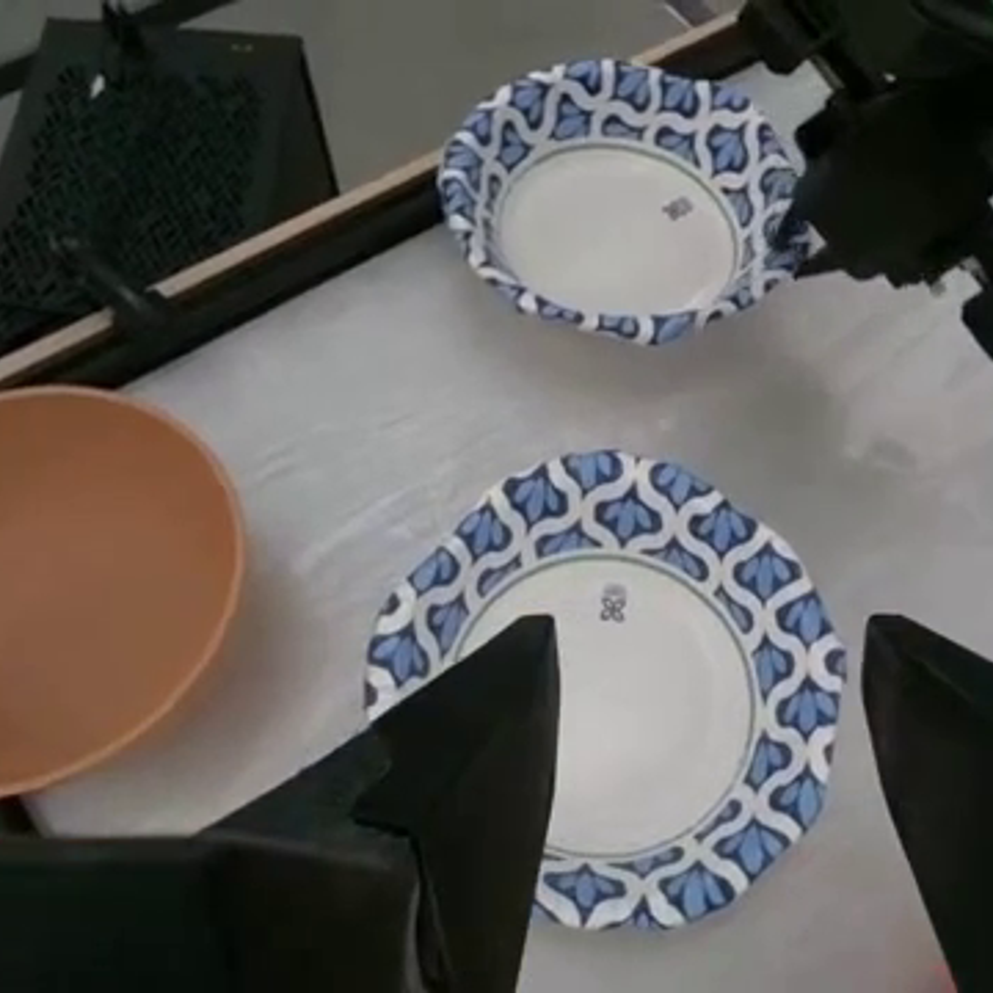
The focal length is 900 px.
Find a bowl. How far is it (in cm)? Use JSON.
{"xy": [616, 177], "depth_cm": 51.5}
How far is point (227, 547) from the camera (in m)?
0.346
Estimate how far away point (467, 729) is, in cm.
7.5
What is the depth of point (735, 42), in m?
0.566
